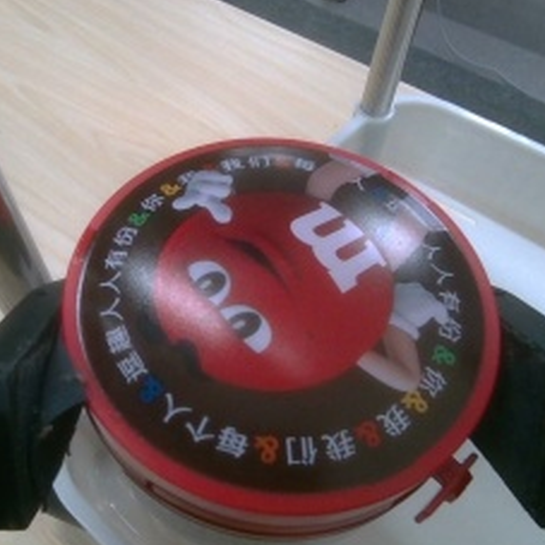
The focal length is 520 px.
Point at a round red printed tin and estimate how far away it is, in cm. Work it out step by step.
Pixel: (282, 318)
Edge pixels: (154, 166), (402, 497)
Size in pixels = √((402 − 154)² + (497 − 166)²) = 414 px
Actual size ≈ 6.4 cm
Depth = focal length × actual size ÷ size in pixels = 520 × 6.4 ÷ 414 = 8.0 cm
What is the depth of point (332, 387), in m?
0.072
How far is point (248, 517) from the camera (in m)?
0.065
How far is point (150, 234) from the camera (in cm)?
8.5
